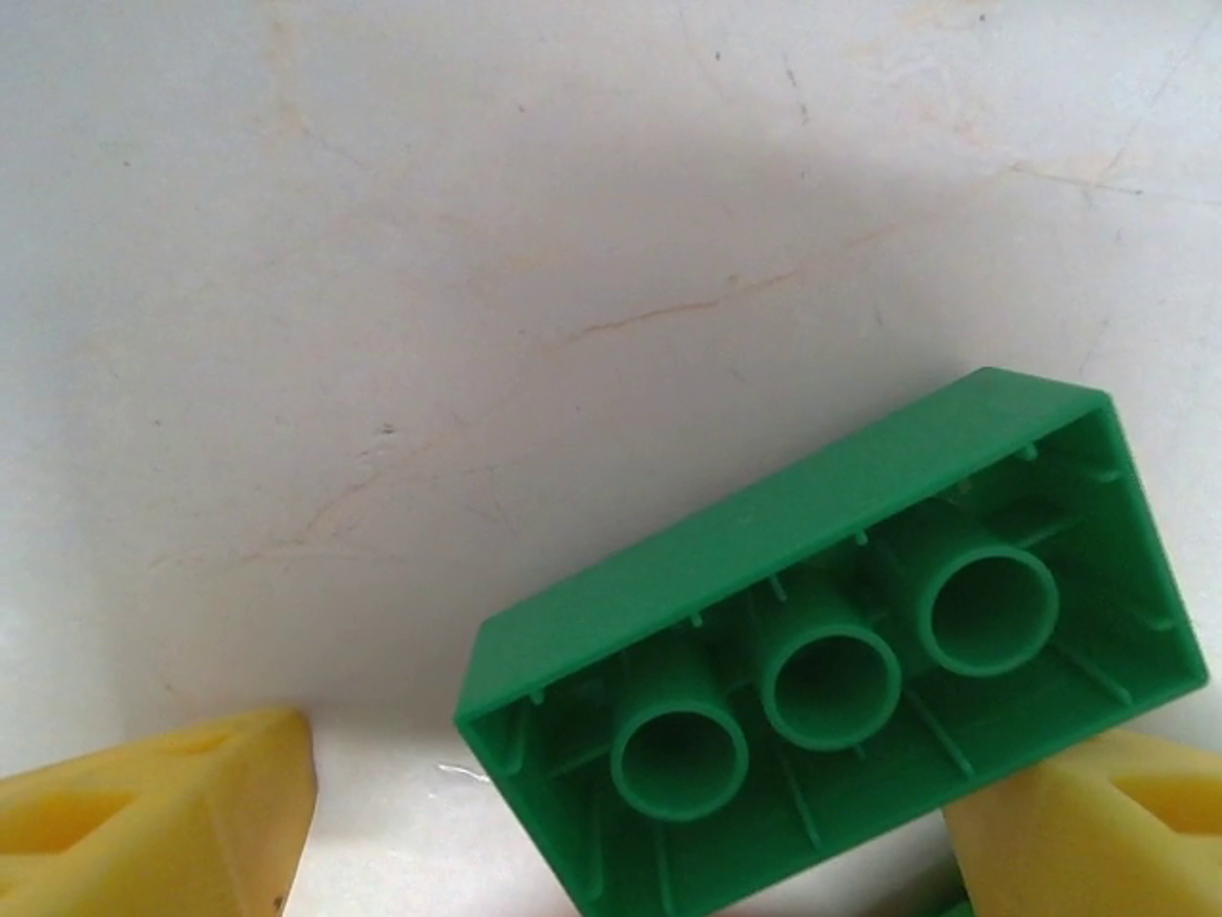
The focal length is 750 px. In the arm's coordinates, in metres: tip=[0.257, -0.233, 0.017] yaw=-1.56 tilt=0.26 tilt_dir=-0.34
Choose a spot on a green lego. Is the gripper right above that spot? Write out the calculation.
Green lego: at (841, 652)
Where the gripper would land: (624, 737)
Error right in the image ≈ 0.020 m
Error up in the image ≈ 0.019 m
Image right, in the arm's axes = (cos(yaw), sin(yaw)) = (cos(-1.56), sin(-1.56)) = (0.011, -1.000)
Image up, in the arm's axes = (-sin(yaw), cos(yaw)) = (1.000, 0.011)
Move = error right × image right + error up × image up = 0.020 × (0.011, -1.000) + 0.019 × (1.000, 0.011) = (0.019, -0.020) m
New position = tip + move = (0.257, -0.233) + (0.019, -0.020) = (0.276, -0.253) m
Length of the move = √(0.019² + (-0.020)²) = 0.028 m
Lined up (within 0.02 m)? 0.028 ≥ 0.02, so no
